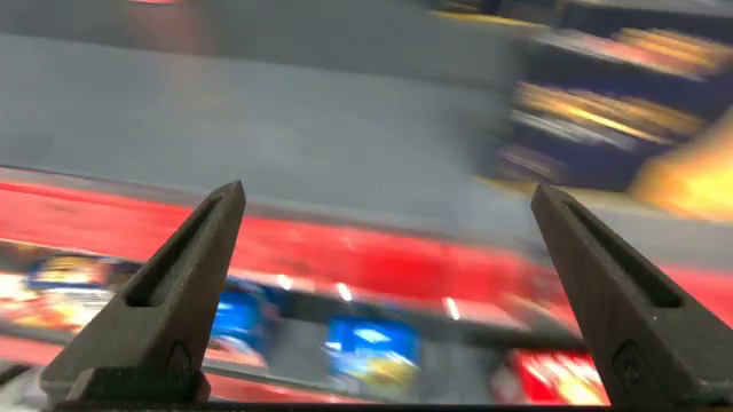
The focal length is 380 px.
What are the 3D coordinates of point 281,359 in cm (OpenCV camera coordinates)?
(-12.2, 22.6, 54.5)

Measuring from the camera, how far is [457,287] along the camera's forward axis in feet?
0.695

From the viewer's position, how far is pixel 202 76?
28.5 cm

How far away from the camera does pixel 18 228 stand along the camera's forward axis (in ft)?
0.747

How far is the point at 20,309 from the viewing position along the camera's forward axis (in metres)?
0.544

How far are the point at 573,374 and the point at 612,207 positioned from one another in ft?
1.074

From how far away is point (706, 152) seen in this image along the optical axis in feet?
0.599

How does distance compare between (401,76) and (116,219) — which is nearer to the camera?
(116,219)

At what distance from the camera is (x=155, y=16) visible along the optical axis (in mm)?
337

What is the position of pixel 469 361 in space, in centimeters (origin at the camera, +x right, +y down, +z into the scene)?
(15.5, 23.2, 55.5)

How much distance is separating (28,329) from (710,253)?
0.835m

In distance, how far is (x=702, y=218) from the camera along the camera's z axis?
0.205 meters

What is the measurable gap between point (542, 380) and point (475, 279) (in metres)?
0.329

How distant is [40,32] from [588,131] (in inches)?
16.65

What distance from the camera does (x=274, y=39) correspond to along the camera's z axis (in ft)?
1.042

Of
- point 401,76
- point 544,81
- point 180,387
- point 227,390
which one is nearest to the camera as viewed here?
point 180,387

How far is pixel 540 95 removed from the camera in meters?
0.179

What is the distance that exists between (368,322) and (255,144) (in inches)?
11.44

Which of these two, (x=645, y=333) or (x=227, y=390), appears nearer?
(x=645, y=333)

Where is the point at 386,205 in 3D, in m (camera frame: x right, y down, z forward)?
(0.012, 0.000, 0.209)

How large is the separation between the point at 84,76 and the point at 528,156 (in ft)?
1.054

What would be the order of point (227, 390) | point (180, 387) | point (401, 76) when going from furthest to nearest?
point (227, 390), point (401, 76), point (180, 387)

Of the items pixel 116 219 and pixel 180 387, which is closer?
pixel 180 387
